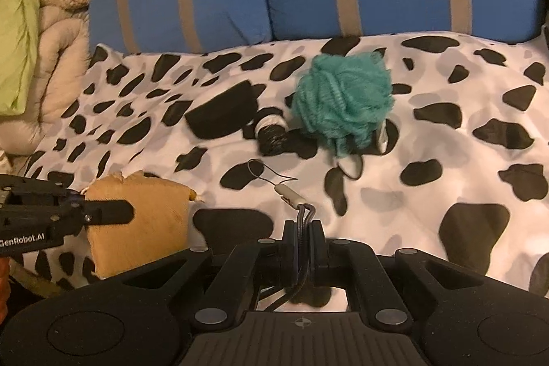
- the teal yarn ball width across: 112 mm
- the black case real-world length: 126 mm
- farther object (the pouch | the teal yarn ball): The teal yarn ball
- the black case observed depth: 467 mm
